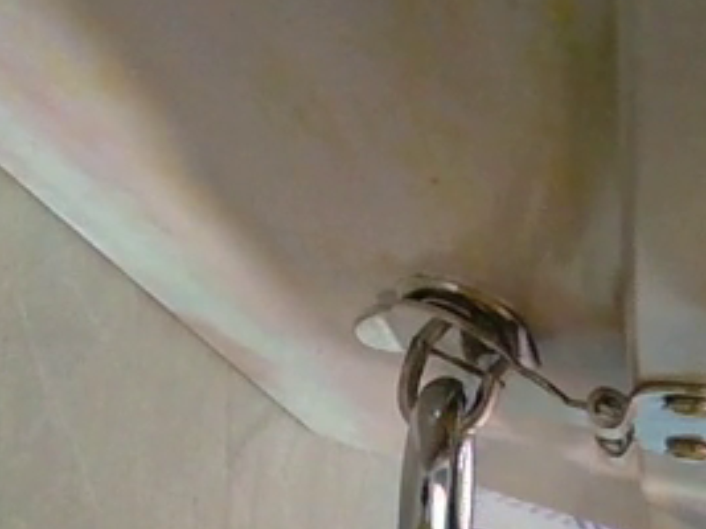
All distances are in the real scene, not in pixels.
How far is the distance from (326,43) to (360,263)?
0.04 meters

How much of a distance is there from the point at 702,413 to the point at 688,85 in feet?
0.15

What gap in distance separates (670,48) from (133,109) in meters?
0.05

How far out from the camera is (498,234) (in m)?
0.08

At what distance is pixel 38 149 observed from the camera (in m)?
0.10

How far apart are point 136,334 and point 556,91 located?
98 mm

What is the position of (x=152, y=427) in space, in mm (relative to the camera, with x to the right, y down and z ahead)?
(-30, 24, 156)

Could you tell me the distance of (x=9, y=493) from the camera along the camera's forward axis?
0.425 ft

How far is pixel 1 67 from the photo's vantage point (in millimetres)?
87

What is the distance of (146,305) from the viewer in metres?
0.15

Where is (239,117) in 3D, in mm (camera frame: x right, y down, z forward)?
(-8, -11, 79)

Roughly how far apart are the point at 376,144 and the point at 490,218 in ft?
0.04

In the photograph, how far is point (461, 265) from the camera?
0.09m

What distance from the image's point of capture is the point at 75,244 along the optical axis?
5.10 inches

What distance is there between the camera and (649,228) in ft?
0.22

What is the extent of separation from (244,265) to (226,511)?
8.3cm

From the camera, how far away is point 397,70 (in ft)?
0.21

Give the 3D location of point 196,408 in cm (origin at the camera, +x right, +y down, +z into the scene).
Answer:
(-2.5, 2.3, 16.7)
